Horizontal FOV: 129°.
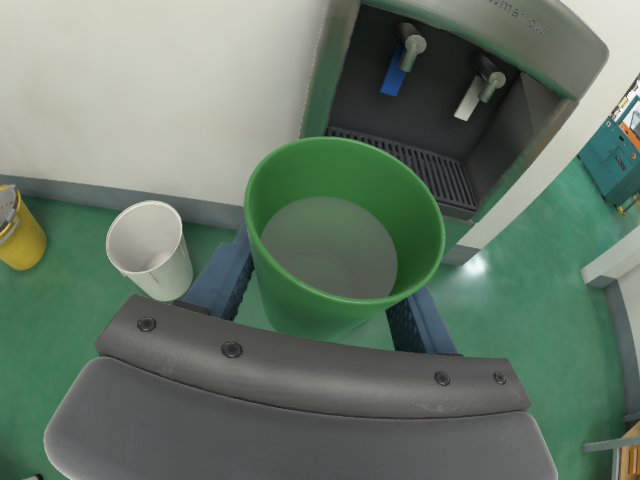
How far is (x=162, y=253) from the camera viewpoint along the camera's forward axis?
939mm

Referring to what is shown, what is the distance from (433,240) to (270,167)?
68 millimetres

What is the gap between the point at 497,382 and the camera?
0.060 metres

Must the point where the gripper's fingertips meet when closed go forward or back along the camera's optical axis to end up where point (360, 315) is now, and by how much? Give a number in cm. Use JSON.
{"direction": "back", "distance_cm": 6.2}

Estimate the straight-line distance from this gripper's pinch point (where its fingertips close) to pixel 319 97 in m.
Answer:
0.190

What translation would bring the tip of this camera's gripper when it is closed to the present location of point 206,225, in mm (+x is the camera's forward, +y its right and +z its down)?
(892, -443, -63)

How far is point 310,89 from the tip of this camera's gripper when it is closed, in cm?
19.3

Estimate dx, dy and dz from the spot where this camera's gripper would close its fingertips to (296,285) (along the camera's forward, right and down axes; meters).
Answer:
(-0.075, -0.009, 0.006)

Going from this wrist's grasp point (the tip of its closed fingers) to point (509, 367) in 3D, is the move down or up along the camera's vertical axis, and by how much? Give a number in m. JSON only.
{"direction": "down", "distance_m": 0.032}

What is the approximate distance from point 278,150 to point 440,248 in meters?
0.070

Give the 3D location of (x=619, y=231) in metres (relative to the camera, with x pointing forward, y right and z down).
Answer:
(1.973, 3.477, -0.099)

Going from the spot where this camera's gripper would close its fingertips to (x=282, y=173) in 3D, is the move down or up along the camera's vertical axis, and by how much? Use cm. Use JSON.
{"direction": "up", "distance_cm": 3.5}

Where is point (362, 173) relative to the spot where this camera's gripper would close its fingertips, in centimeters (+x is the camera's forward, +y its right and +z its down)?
(-2.4, 1.8, -3.8)

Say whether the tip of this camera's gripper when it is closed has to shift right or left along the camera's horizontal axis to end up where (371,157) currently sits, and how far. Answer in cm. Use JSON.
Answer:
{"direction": "right", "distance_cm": 2.1}

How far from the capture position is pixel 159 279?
2.308ft

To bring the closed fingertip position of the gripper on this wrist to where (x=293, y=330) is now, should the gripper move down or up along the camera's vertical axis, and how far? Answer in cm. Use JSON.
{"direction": "down", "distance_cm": 3.7}

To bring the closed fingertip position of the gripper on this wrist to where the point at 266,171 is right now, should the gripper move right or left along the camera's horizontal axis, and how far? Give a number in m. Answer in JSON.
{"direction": "left", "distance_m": 0.022}

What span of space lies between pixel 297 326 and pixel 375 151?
0.083 m

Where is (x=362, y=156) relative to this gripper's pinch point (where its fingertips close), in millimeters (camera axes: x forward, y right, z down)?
(-31, 17, -44)

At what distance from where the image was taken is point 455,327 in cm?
101.2
